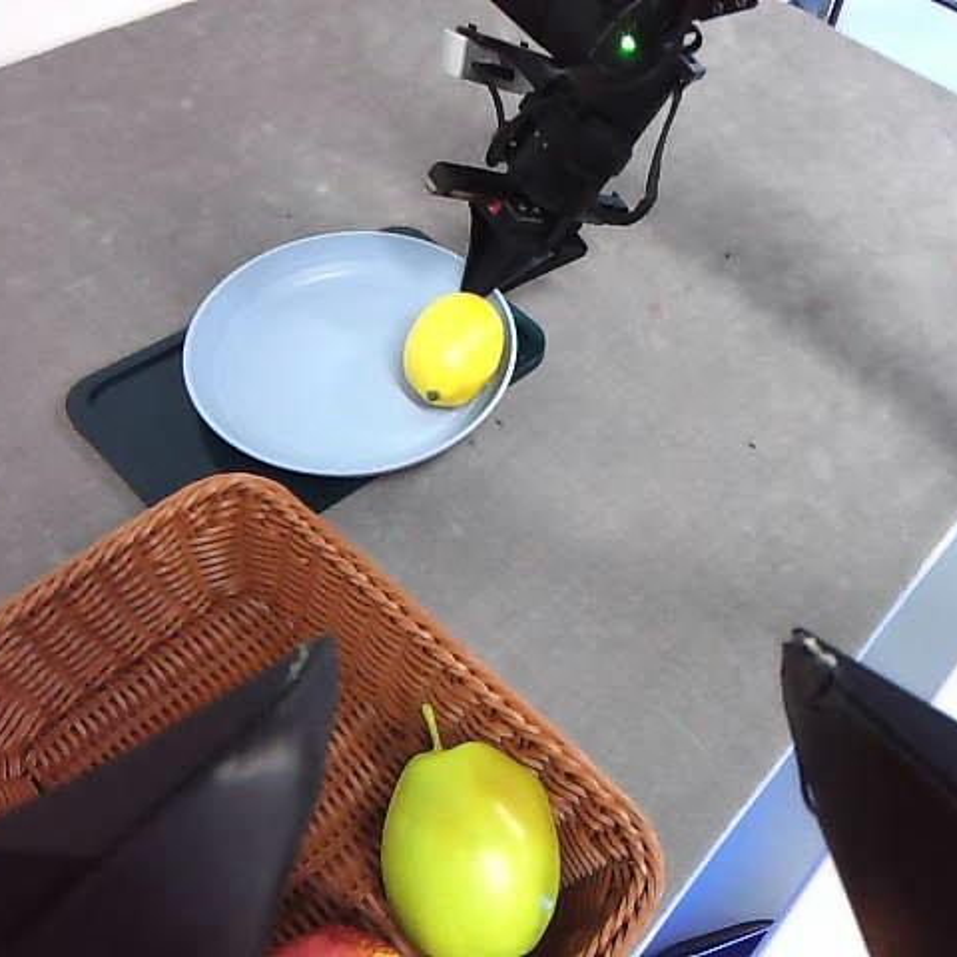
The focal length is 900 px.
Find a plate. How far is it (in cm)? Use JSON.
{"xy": [300, 359], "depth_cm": 58.8}
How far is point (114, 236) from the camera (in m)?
0.640
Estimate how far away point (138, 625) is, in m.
0.446
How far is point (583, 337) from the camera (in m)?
0.636
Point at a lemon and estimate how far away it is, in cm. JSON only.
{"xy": [453, 347], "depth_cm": 54.5}
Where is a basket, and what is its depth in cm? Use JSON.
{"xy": [130, 638], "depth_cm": 44.5}
